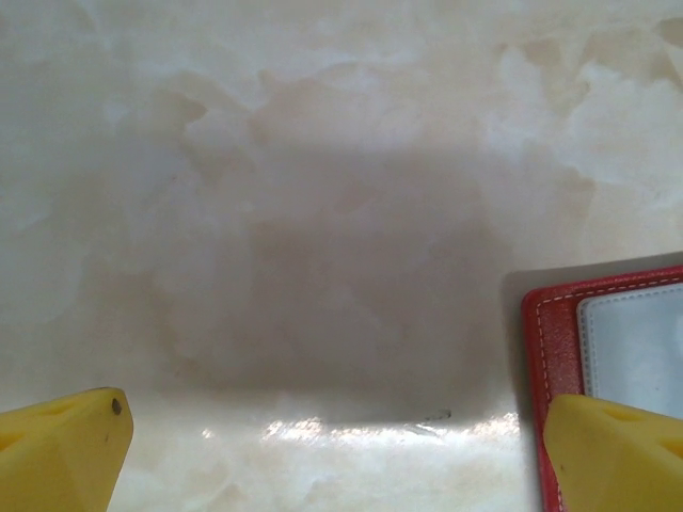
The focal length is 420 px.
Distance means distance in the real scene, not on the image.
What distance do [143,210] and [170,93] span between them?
3.2cm

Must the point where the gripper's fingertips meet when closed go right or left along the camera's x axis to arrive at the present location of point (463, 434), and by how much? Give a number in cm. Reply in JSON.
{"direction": "right", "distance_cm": 3.6}

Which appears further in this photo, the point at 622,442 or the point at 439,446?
the point at 439,446

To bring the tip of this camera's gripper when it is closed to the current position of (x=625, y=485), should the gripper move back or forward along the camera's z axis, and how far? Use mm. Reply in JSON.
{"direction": "back", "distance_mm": 24}

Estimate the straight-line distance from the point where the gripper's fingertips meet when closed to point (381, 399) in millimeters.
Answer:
28

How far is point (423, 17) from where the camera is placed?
10.9cm

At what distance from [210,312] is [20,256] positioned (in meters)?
0.05

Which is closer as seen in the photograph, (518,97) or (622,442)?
(622,442)

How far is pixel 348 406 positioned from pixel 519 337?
0.170 feet

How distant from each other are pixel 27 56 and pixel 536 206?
0.14 meters

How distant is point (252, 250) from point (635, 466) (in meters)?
0.09

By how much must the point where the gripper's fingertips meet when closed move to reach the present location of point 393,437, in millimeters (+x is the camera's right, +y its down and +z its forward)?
(16, 17, 26)

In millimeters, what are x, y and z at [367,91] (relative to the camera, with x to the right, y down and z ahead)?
(9, -45, 111)

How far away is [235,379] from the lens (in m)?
0.12

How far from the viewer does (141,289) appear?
0.12m

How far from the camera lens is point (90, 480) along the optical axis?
0.264 feet

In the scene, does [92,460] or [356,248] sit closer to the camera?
[92,460]

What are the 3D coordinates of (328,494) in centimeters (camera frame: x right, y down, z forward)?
(-0.2, 6.8, 12.1)

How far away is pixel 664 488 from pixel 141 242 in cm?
12.0

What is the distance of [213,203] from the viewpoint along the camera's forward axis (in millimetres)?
113

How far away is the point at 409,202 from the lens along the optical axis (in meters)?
0.11

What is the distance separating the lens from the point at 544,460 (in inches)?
4.67

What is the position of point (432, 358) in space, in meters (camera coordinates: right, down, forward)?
(0.027, 0.028, 0.117)

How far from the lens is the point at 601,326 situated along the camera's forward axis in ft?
0.38

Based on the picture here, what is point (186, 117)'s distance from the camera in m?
0.11
